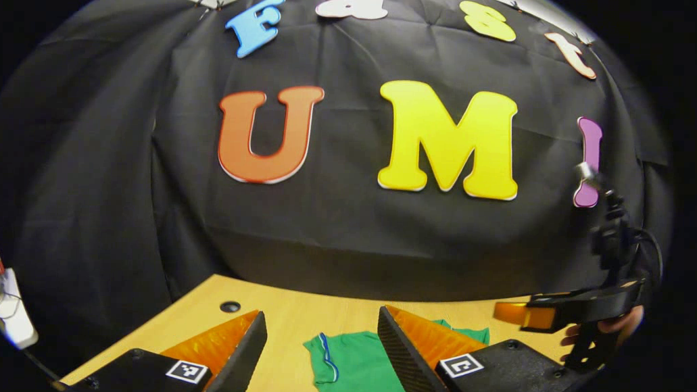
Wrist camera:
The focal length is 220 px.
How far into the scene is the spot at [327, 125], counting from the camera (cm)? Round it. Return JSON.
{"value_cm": 43}
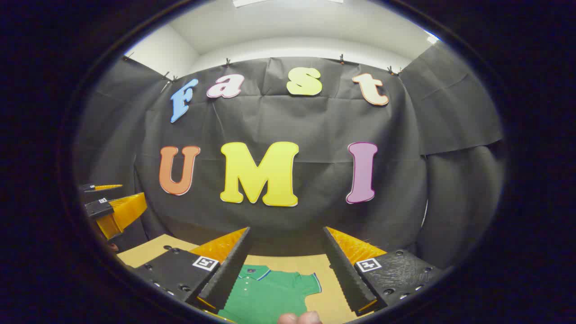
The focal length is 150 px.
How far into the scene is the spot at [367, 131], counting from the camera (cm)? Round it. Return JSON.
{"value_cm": 70}
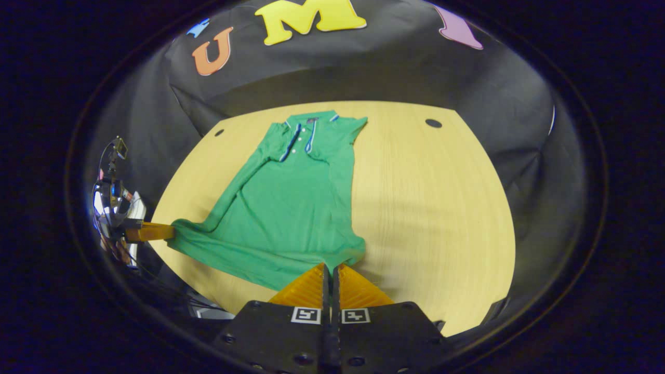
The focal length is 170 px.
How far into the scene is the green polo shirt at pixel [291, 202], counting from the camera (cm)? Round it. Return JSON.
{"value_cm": 31}
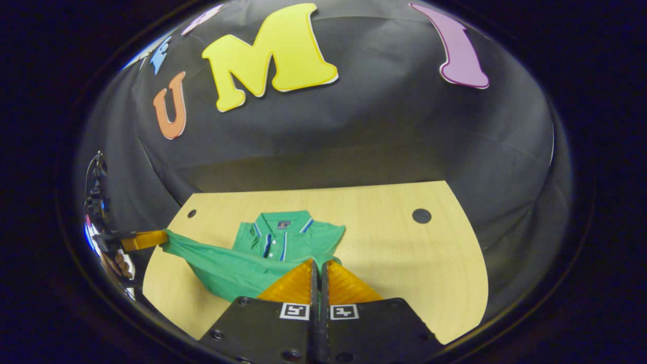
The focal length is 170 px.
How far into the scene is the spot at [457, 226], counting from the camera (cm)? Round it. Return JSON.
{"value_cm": 32}
